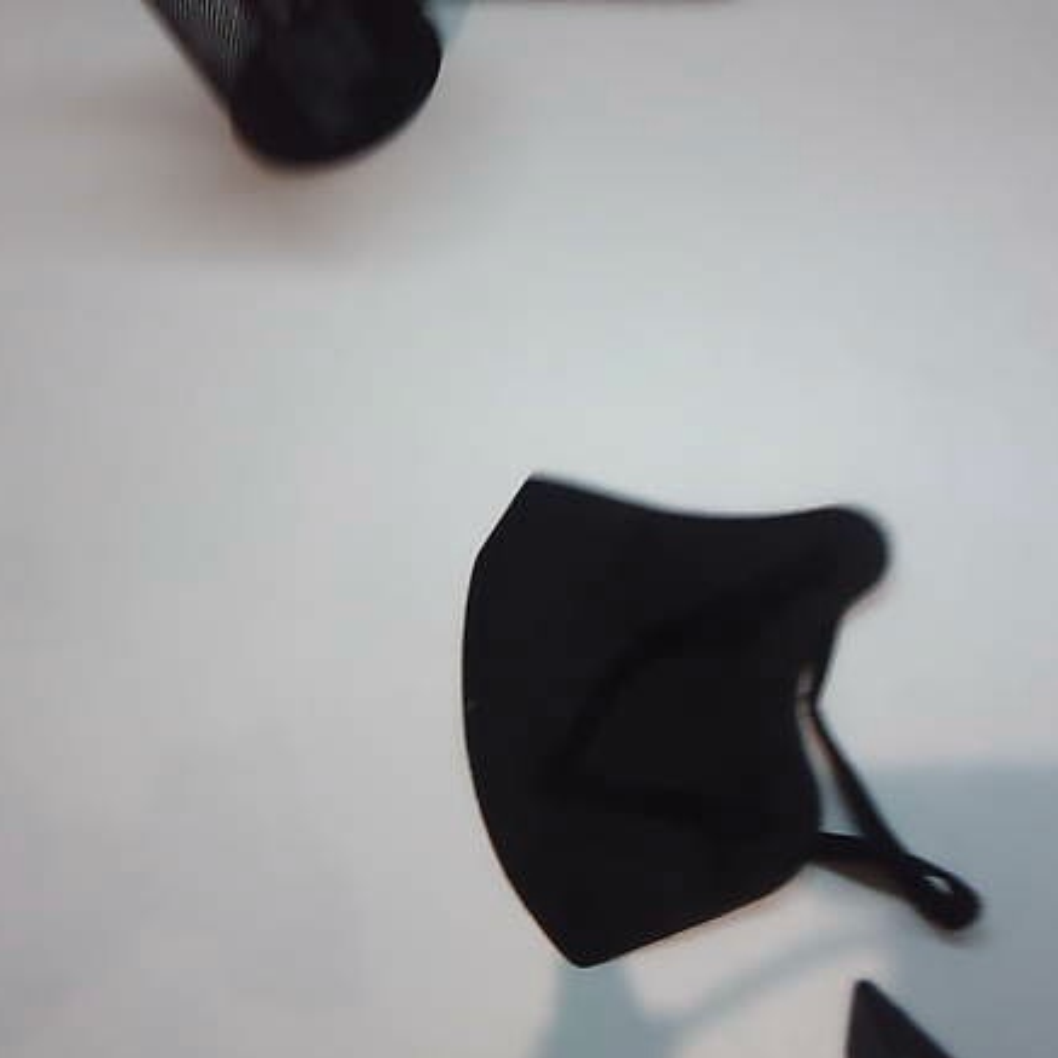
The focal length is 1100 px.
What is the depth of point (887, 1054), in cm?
8.9
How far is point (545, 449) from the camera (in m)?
0.314
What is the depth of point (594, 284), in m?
0.330
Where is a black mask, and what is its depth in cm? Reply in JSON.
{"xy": [647, 647], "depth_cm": 28.1}
